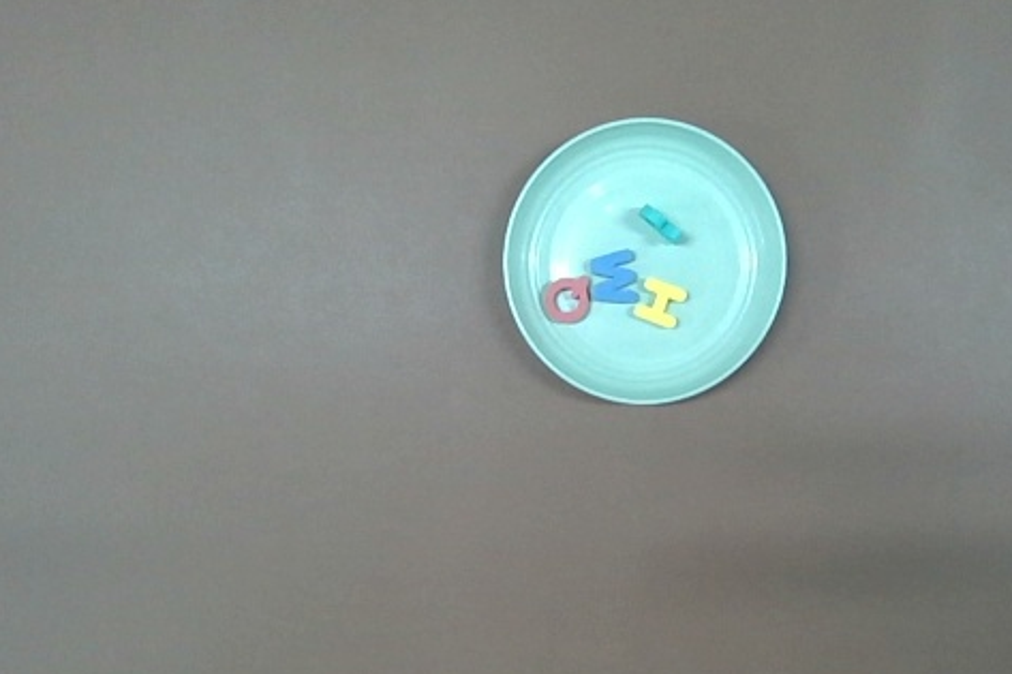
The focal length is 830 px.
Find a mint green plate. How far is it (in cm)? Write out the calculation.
Location: (580, 204)
Endpoints: (600, 396), (690, 126)
Apparent size = sqrt((690 - 600)^2 + (396 - 126)^2) = 285 px
Real size: about 20.0 cm
Depth = focal length * real size / apparent size = 830 * 20.0 / 285 = 58.2 cm
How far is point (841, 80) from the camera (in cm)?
59.5
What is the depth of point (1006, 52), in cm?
59.2
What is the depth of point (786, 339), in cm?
61.7
